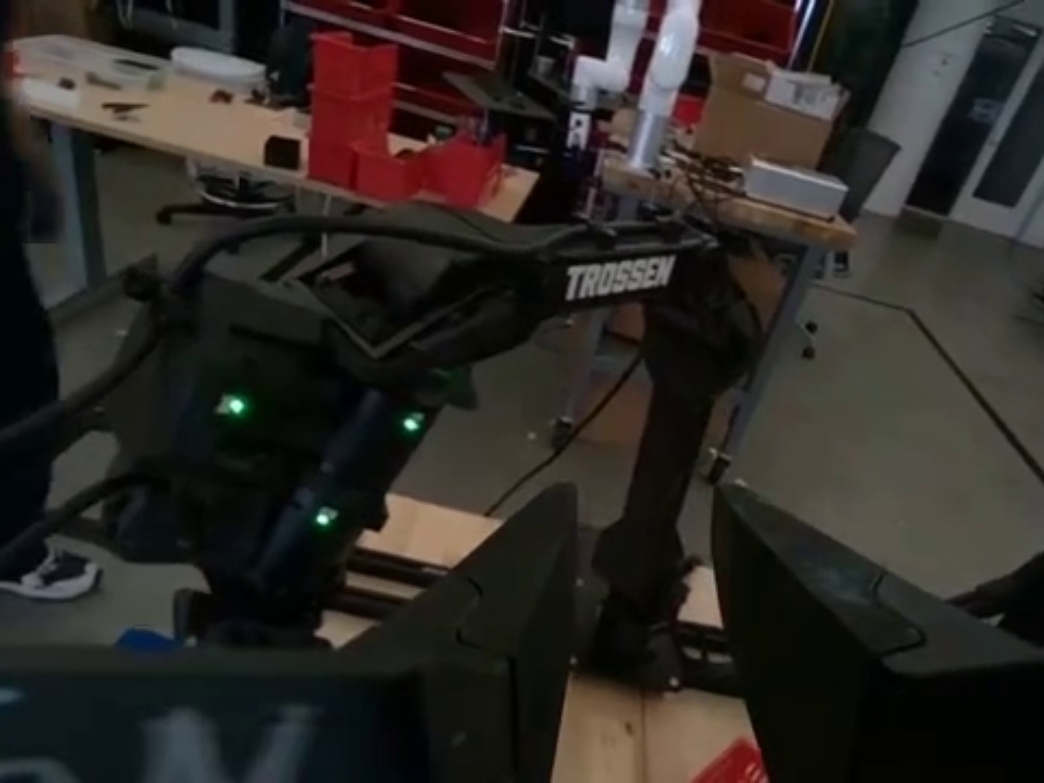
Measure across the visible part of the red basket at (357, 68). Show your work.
Actual size ≈ 22.1 cm
Opposite edges: (314, 65), (396, 65)
Size in the image = 396 − 314 = 82 px
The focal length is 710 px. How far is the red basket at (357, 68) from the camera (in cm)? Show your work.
Depth = focal length × actual size / size in the image = 710 × 22.1 / 82 = 191.4 cm
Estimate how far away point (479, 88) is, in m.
3.091
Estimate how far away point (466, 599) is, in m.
0.068
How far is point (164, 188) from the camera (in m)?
3.471
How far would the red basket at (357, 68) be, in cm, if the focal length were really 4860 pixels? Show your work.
Depth = focal length × actual size / size in the image = 4860 × 22.1 / 82 = 1309.8 cm
